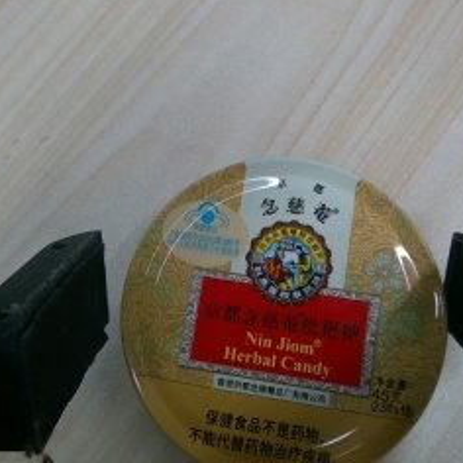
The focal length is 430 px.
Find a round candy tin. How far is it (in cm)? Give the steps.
Location: (285, 307)
Edge pixels: (122, 310), (444, 310)
Span in pixels = 444 − 122 = 322 px
Physical span ≈ 6.9 cm
Distance from the camera = focal length × physical span ÷ span in pixels = 430 × 6.9 ÷ 322 = 9.2 cm
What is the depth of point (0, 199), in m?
0.124
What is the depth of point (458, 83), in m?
0.120
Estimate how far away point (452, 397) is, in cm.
10.9
